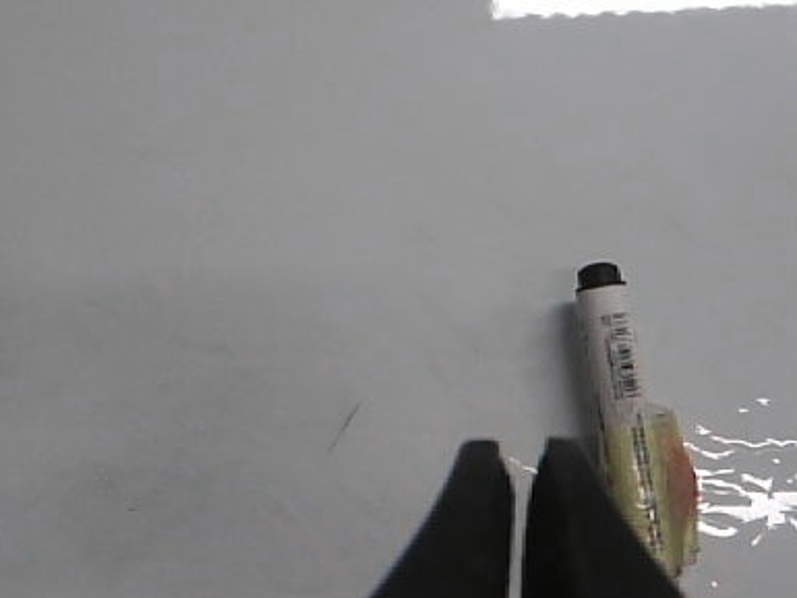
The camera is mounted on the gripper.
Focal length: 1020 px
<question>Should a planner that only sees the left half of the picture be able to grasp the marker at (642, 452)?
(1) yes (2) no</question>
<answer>(2)</answer>
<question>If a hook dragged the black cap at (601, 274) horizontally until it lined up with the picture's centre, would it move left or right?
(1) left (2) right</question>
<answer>(1)</answer>
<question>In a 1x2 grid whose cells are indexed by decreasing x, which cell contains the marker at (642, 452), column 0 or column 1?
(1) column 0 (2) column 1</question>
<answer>(1)</answer>
